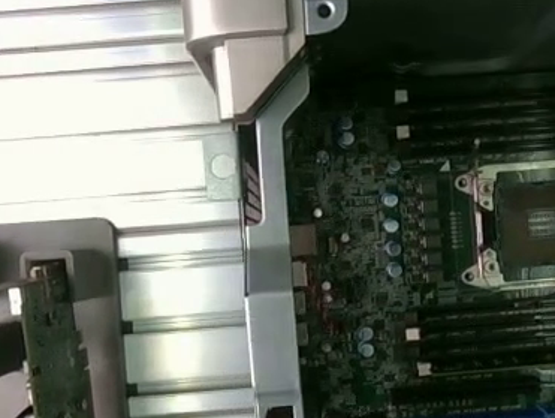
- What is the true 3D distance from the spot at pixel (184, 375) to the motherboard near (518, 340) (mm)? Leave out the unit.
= 206
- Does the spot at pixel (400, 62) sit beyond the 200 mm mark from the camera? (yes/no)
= Yes
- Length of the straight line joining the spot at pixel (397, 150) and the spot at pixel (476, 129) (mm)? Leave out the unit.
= 49
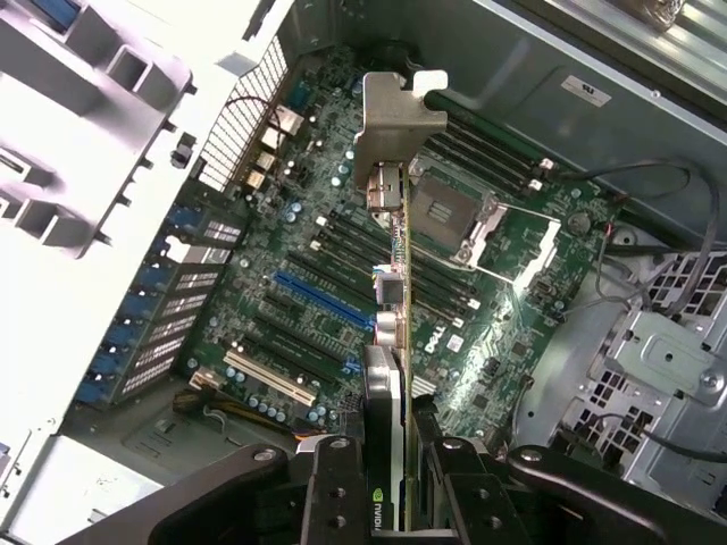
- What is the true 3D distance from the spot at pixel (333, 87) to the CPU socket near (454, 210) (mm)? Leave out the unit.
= 151
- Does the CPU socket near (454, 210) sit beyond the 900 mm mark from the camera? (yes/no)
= No
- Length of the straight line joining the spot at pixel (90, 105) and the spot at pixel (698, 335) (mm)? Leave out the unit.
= 535
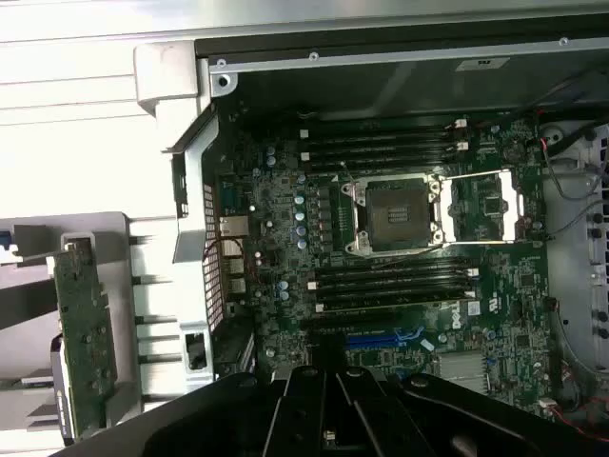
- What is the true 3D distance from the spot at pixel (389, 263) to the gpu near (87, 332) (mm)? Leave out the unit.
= 270
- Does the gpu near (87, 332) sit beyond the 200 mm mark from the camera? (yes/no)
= Yes
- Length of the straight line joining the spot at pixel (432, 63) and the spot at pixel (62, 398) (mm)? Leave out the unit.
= 365
